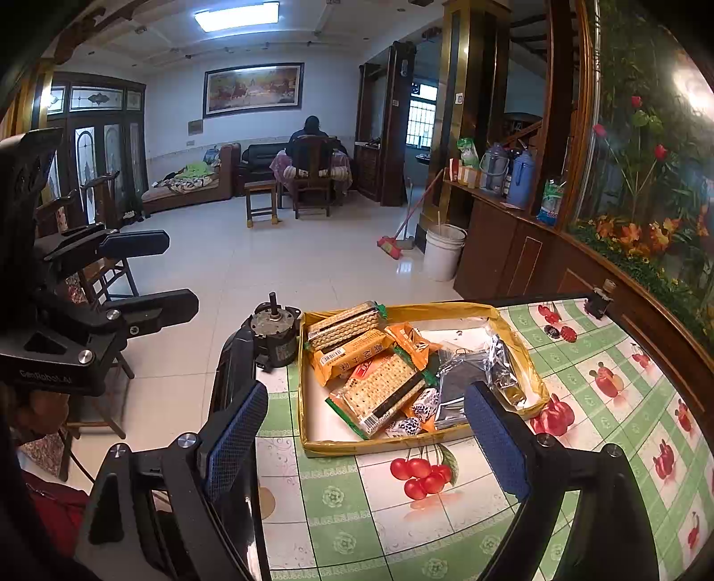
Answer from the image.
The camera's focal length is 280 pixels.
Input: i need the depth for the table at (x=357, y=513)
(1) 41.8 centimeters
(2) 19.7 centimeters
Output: 2
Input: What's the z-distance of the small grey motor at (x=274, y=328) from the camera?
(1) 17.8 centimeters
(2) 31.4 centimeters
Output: 2
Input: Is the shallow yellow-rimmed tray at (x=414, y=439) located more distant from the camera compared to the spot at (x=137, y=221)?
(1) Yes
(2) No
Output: 2
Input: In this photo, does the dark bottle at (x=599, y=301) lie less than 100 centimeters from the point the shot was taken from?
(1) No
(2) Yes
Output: 2
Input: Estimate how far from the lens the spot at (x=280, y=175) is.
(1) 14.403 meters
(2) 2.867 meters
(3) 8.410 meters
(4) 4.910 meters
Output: 2
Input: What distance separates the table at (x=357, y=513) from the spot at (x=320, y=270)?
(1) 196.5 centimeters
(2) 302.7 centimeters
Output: 1
